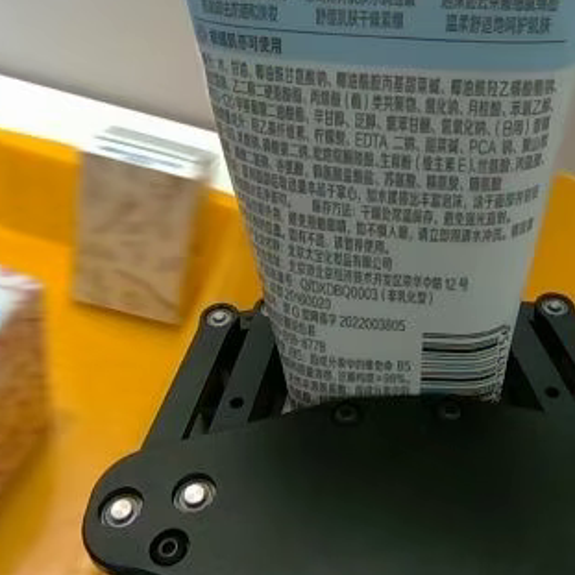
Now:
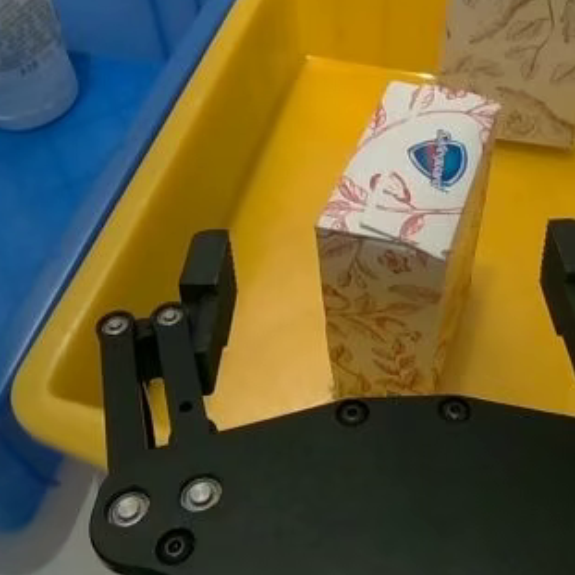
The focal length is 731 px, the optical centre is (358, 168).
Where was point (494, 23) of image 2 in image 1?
[109, 220]
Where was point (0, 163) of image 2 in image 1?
out of view
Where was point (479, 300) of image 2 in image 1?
[54, 441]
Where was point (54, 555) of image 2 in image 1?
out of view
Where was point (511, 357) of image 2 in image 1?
[62, 489]
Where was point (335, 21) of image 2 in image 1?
[12, 199]
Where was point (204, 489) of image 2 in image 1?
on the gripper
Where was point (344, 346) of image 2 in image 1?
out of view
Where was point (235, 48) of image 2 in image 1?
out of view
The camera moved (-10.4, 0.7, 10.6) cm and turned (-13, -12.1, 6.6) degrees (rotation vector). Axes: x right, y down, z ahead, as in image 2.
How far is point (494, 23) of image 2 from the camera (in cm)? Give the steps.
Same point in image 1: (109, 220)
Lens distortion: small
Corrected for the turn = (109, 220) rotated by (13, 12.1, -6.6) degrees = (269, 73)
Parallax in x = 269 - 494 = -225 px
Pixels from centre = 269 - 358 = -89 px
Depth = (focal length * move right - pixels from centre * move ahead) / parallax = (731 * (-10.4) - (-89) * 10.6) / (-225) = (-7602.4 - (-943.4)) / (-225) = -6659 / (-225) = 29.6 cm
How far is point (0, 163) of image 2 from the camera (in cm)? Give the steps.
Same point in image 1: out of view, so can't triangulate
Estimated depth ~ 33.3 cm
